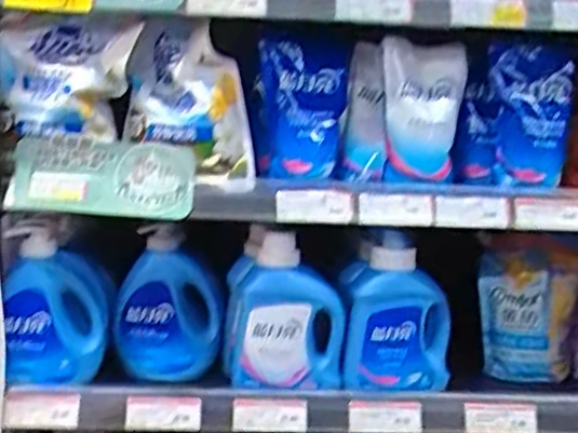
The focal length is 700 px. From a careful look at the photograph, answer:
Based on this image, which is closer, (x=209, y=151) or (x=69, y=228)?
(x=209, y=151)

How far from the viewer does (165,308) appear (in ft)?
3.223

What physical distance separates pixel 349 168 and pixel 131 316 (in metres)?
0.365

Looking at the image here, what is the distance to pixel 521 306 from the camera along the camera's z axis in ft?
3.479

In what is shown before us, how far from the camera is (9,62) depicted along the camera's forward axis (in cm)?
87.2

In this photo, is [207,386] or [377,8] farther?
[207,386]

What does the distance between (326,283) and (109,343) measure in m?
0.312

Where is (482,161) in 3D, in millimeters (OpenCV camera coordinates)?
(268, -76, 982)

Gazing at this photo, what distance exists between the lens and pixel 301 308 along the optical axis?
923mm

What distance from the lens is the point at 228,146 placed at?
3.003 feet

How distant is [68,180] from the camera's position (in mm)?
861

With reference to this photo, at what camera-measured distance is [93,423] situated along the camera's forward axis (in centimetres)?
91.0

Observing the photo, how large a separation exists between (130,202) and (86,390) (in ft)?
0.853

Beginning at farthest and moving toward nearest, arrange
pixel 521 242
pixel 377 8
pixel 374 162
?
pixel 521 242
pixel 374 162
pixel 377 8

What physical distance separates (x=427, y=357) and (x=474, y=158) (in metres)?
0.288

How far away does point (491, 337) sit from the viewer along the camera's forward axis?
3.561ft

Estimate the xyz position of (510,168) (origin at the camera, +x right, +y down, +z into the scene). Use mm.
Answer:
(291, -62, 931)

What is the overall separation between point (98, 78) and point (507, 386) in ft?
2.417

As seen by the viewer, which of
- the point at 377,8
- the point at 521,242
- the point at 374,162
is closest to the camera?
the point at 377,8

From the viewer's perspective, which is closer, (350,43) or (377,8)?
(377,8)

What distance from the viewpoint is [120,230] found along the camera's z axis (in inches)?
38.88

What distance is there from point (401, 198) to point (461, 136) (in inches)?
6.96

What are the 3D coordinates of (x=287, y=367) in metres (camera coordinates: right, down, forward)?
(-0.002, 0.198, 0.923)
